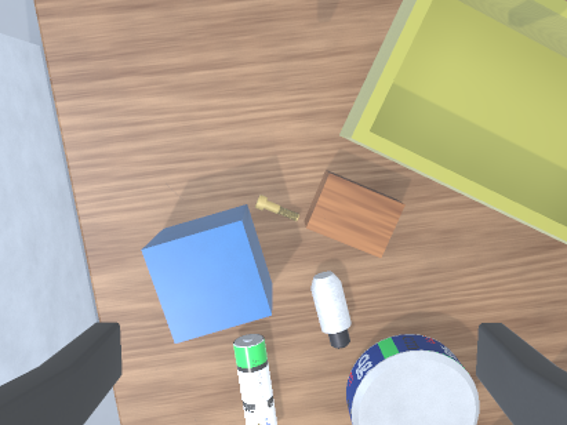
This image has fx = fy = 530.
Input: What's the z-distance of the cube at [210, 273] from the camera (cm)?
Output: 29.4 cm.
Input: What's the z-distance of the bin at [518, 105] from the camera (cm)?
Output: 33.4 cm.
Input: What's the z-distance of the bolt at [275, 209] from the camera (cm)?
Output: 33.9 cm.
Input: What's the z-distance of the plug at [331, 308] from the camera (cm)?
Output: 33.8 cm.
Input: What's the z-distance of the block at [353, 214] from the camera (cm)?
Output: 32.3 cm.
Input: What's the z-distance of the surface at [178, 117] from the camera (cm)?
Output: 33.6 cm.
